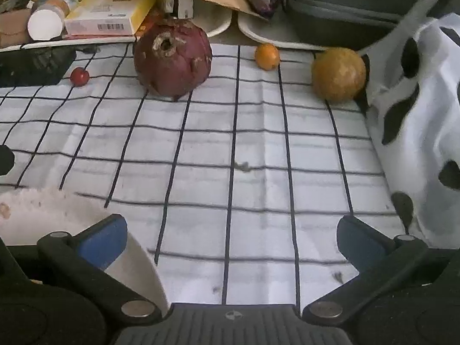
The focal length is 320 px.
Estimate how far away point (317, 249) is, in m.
0.206
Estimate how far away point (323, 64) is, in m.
0.298
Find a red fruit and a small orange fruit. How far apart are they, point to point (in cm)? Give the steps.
Red fruit: at (173, 55), depth ≈ 26.9 cm
Small orange fruit: at (266, 55), depth ≈ 33.8 cm
Gap across the image ≈ 9.0 cm
Depth gap = 33.8 − 26.9 = 6.9 cm
Straight-line distance = √(gap across the image² + depth gap²) = √(9.0² + 6.9²) = 11.3 cm
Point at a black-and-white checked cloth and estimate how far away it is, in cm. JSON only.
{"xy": [235, 181], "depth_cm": 24.5}
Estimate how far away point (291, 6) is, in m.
0.349
